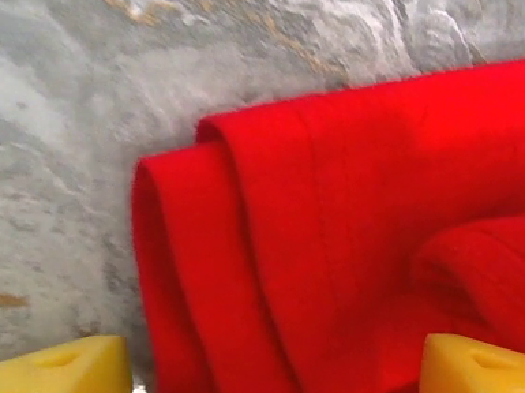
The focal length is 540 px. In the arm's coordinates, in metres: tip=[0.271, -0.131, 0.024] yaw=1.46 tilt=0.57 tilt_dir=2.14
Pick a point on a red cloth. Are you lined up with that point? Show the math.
Red cloth: at (505, 204)
Spot straight below the gripper: (263, 356)
Error right in the image ≈ 0.057 m
Error up in the image ≈ 0.024 m
Image right, in the arm's axes = (cos(yaw), sin(yaw)) = (cos(1.46), sin(1.46)) = (0.111, 0.994)
Image up, in the arm's axes = (-sin(yaw), cos(yaw)) = (-0.994, 0.111)
Move = error right × image right + error up × image up = 0.057 × (0.111, 0.994) + 0.024 × (-0.994, 0.111) = (-0.018, 0.059) m
New position = tip + move = (0.271, -0.131) + (-0.018, 0.059) = (0.253, -0.072) m
Length of the move = √((-0.018)² + 0.059²) = 0.062 m
Lined up (within 0.02 m)? 0.062 ≥ 0.02, so no
